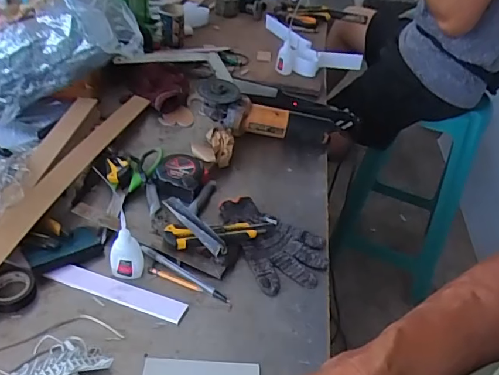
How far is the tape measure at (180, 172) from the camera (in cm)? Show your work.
Edges: (156, 172), (204, 172)
Physical size across the view: about 8.5 cm
Size in pixels = 204 - 156 = 48 px
Focal length: about 460 px
Depth = focal length * physical size / size in pixels = 460 * 8.5 / 48 = 81.5 cm
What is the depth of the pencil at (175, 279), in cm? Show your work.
Edges: (149, 268), (202, 291)
Physical size across the view: about 8.2 cm
Size in pixels = sqrt((202 - 149)^2 + (291 - 268)^2) = 58 px
Depth = focal length * physical size / size in pixels = 460 * 8.2 / 58 = 65.0 cm
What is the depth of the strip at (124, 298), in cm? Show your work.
Edges: (53, 270), (184, 315)
Physical size across the view: about 18.7 cm
Size in pixels = sqrt((184 - 53)^2 + (315 - 270)^2) = 139 px
Depth = focal length * physical size / size in pixels = 460 * 18.7 / 139 = 61.9 cm
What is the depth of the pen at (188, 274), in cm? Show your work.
Edges: (140, 246), (229, 301)
Physical size across the view: about 14.8 cm
Size in pixels = sqrt((229 - 140)^2 + (301 - 246)^2) = 105 px
Depth = focal length * physical size / size in pixels = 460 * 14.8 / 105 = 64.8 cm
